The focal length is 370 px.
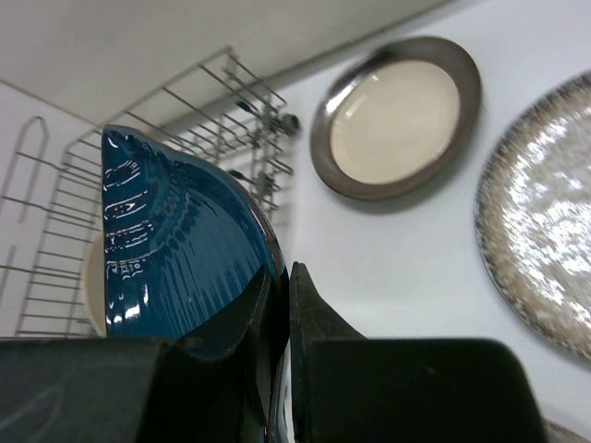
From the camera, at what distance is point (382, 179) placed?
44.6 cm

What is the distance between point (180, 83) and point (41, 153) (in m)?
0.359

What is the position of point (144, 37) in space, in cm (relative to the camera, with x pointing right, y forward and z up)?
(-24.7, 58.3, 30.2)

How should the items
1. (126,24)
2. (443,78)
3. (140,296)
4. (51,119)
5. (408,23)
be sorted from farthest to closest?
(51,119) > (126,24) > (408,23) > (443,78) > (140,296)

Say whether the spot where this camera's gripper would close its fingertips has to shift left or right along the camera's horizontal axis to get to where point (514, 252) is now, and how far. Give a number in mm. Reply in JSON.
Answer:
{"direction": "right", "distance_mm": 208}

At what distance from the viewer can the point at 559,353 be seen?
30.5cm

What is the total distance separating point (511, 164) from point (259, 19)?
1.328ft

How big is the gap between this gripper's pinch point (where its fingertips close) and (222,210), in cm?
4.5

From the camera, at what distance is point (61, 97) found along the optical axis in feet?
2.471

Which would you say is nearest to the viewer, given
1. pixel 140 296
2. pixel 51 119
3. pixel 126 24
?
pixel 140 296

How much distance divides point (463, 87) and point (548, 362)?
11.38 inches

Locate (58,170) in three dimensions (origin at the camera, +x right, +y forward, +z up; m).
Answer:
(-0.480, 0.727, 0.109)

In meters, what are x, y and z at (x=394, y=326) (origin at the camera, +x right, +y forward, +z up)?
(0.106, 0.397, -0.111)

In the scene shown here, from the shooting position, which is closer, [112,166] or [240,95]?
[112,166]

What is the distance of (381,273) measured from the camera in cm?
42.6

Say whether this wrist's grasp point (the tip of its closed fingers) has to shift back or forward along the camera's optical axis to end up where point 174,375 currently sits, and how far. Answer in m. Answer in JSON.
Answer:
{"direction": "back", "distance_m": 0.116}

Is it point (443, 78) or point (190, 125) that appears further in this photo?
point (190, 125)

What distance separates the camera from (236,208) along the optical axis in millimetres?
162

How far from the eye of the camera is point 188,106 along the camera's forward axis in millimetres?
709

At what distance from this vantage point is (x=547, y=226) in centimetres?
32.9

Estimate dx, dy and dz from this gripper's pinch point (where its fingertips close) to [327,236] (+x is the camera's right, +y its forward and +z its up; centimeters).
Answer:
(4.5, 33.9, 0.2)

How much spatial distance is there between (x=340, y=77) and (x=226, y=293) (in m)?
0.429

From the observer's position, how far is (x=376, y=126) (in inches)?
18.80

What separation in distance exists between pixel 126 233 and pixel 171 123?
0.681 m

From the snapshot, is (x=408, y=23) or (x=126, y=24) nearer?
(x=408, y=23)

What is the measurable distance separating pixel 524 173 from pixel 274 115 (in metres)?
0.377

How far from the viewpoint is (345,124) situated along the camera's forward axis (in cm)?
50.5
